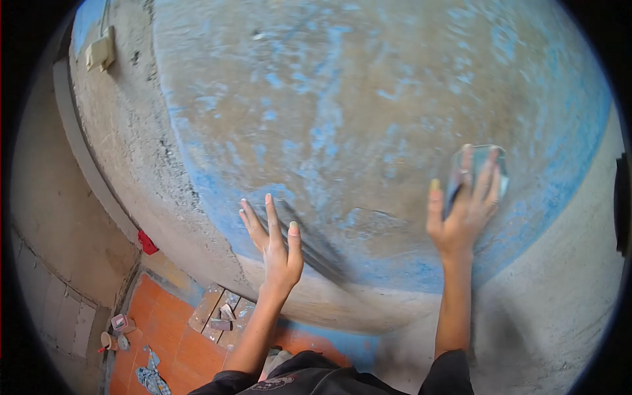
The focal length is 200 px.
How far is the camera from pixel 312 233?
39.8cm

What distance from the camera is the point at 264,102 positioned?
0.721ft

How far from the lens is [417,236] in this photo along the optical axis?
343 mm

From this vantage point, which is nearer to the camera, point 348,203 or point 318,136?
point 318,136

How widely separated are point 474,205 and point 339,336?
131.2 centimetres

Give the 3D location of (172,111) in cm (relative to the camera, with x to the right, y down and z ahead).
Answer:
(-24.9, -15.6, 24.4)

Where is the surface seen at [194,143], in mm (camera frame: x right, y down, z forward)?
(-218, -107, 290)

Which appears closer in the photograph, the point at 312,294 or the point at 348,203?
the point at 348,203

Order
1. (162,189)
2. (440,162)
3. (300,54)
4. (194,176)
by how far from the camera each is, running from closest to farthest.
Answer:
(300,54) < (440,162) < (194,176) < (162,189)

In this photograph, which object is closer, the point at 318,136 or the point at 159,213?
the point at 318,136

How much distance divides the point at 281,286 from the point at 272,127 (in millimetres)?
251

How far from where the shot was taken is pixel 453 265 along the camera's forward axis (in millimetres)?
257

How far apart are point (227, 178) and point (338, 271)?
0.345m

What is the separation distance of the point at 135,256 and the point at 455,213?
2502mm

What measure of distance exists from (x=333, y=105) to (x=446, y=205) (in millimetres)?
188

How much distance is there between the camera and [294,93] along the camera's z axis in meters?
0.206

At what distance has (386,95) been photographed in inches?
7.34

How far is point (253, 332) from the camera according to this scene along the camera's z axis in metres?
0.303

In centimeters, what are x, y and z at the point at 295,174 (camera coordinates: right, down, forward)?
(-3.7, -4.5, 29.9)

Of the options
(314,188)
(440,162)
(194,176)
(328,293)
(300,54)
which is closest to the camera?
(300,54)

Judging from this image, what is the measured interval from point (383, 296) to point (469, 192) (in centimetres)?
48.2

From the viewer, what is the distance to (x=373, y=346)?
3.651 feet

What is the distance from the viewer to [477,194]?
0.206m
